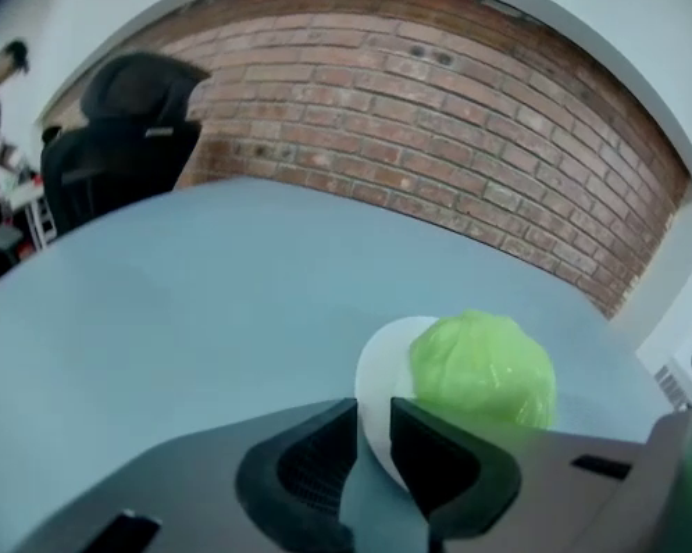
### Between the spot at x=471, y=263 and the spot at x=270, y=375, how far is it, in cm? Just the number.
39.8

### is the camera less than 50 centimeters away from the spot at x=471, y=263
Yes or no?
Yes.

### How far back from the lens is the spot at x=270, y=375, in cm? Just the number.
12.6

